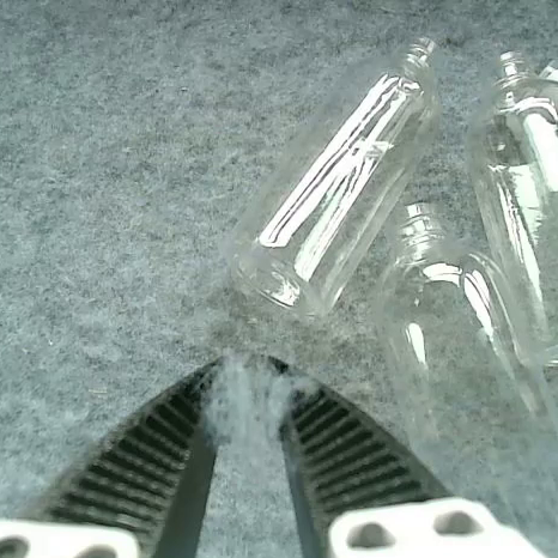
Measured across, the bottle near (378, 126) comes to 4.8 centimetres.
